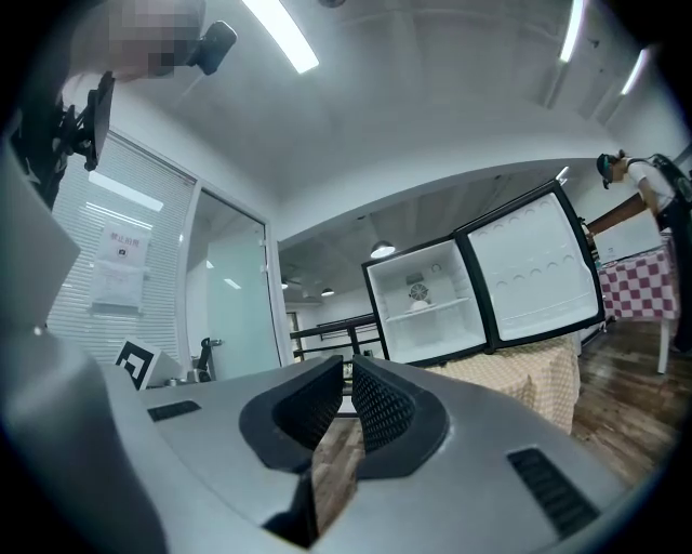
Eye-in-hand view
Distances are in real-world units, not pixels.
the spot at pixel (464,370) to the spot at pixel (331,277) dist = 4.03 meters
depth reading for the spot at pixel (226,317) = 1.29 meters
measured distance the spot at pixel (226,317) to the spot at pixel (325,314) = 3.02 meters
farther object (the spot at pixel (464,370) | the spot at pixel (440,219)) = The spot at pixel (440,219)
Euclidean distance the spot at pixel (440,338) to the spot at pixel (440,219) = 3.95 meters
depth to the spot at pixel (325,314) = 4.20 meters
